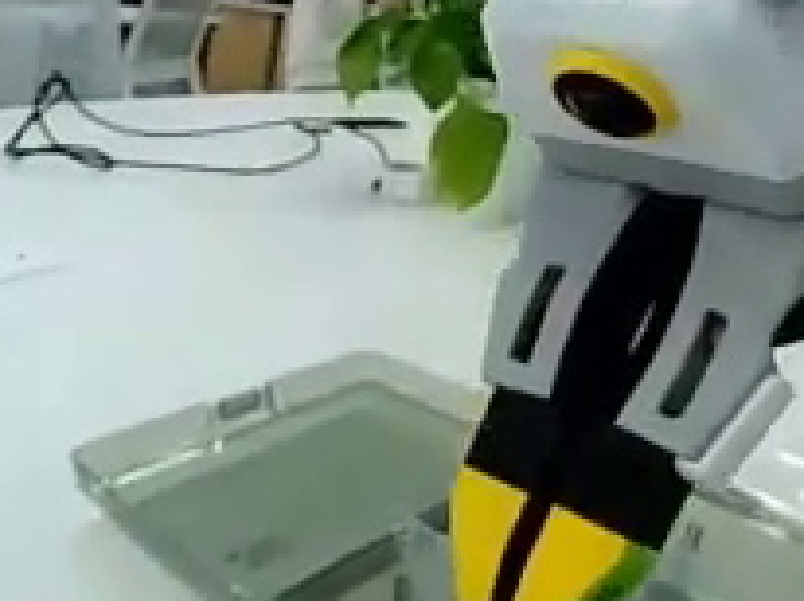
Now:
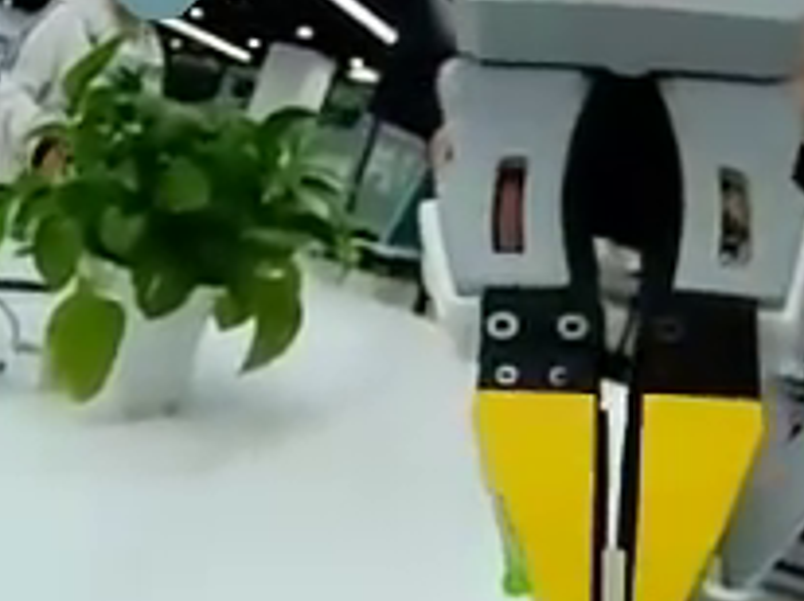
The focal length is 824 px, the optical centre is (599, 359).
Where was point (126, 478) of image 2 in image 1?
hidden
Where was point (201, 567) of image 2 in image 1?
hidden
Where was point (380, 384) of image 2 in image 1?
hidden
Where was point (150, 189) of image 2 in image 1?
hidden
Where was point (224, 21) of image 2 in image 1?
out of view
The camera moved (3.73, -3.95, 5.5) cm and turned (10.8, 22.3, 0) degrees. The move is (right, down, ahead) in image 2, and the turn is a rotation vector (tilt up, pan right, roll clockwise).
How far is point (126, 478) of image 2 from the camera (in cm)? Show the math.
In image 1: hidden, so can't triangulate
Estimated depth ≈ 52.1 cm
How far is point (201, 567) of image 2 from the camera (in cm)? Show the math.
In image 1: hidden, so can't triangulate
Estimated depth ≈ 44.6 cm
